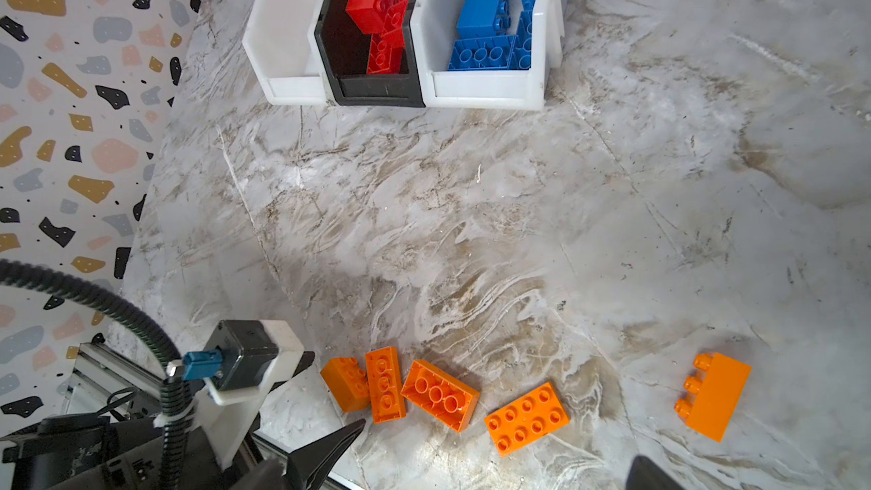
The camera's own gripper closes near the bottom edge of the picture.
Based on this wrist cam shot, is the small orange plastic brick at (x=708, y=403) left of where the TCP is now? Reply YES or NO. NO
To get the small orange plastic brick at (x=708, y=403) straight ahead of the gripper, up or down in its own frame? down
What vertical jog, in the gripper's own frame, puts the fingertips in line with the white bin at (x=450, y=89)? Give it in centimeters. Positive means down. -8.9
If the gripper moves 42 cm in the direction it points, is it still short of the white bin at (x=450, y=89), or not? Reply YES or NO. NO
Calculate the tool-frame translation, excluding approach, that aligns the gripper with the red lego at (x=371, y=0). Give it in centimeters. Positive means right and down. [-8.2, -16.6]
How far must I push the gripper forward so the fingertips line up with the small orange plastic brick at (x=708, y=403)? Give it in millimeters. 97
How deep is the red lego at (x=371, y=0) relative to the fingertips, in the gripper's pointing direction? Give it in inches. 15.0
